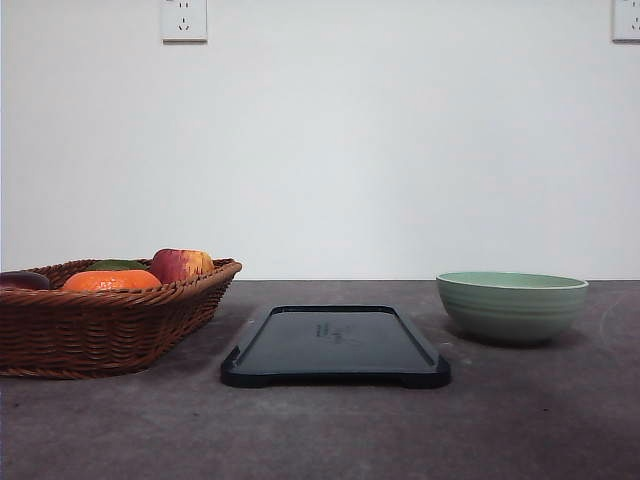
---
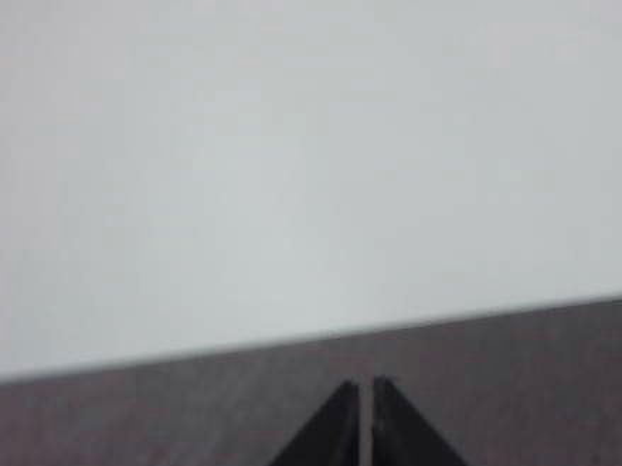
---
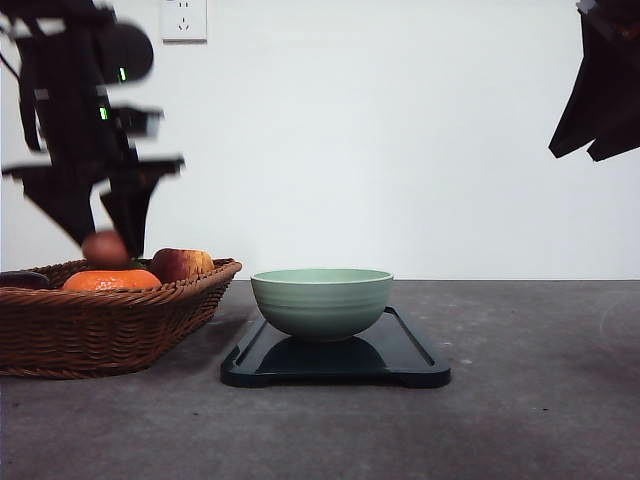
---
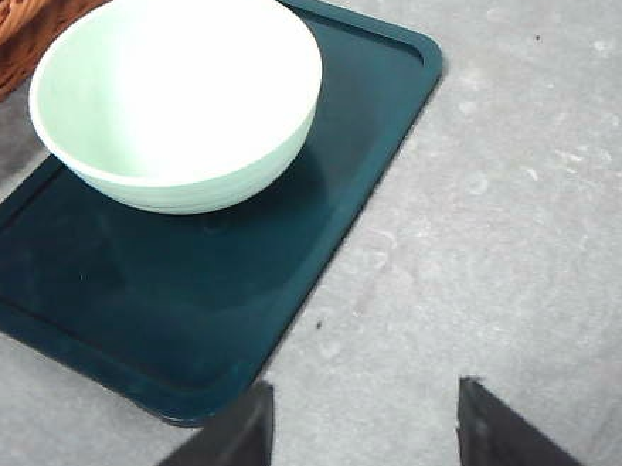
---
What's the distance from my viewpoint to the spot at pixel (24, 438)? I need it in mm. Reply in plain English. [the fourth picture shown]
Around 281 mm.

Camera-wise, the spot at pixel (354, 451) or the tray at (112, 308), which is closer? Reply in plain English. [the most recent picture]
The spot at pixel (354, 451) is closer to the camera.

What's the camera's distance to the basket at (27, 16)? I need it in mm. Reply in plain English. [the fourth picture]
351 mm, roughly.

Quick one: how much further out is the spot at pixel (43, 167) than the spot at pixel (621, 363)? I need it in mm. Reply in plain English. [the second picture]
About 229 mm further away.

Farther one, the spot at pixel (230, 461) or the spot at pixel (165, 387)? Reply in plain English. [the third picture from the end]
The spot at pixel (165, 387) is further away.

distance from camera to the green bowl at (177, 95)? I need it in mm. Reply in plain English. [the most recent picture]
Around 359 mm.

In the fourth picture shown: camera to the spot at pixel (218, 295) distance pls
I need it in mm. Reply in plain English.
That's 309 mm.

